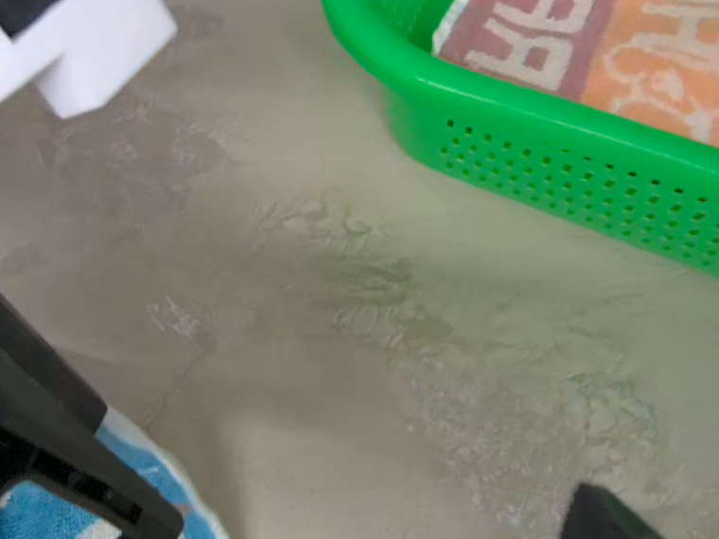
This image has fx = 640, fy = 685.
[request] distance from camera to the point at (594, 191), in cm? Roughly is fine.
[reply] ~25 centimetres
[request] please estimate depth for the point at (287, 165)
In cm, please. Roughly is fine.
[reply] ~30 centimetres
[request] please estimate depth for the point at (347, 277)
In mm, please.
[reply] ~284 millimetres
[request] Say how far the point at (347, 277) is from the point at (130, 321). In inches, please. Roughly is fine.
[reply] ~4 inches
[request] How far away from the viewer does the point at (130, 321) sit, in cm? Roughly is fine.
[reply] ~27 centimetres
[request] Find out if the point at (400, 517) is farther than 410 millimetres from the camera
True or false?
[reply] false
